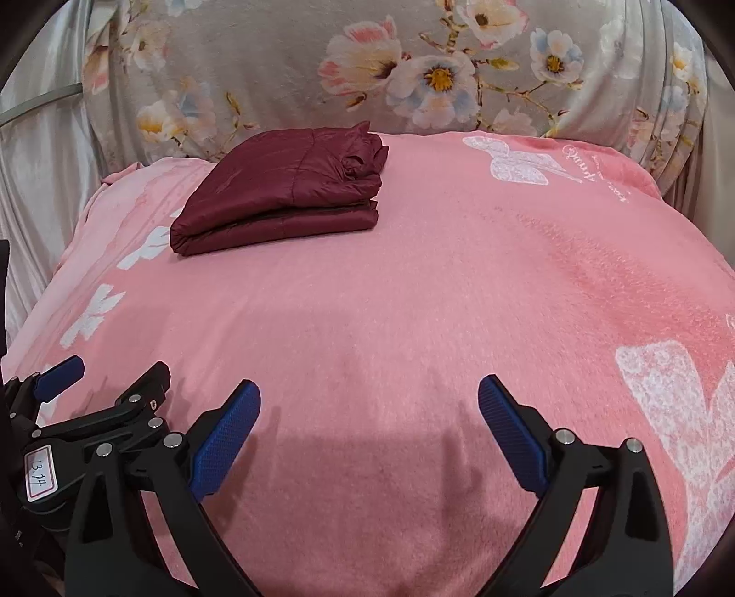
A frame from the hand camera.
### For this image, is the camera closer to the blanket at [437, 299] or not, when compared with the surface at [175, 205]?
Yes

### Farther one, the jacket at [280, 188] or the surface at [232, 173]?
The surface at [232, 173]

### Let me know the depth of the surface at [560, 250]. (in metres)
~0.233 m

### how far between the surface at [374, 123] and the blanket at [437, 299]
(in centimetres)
~54.8 cm

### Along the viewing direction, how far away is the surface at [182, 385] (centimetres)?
~15.6 cm

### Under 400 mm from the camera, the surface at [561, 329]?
Yes

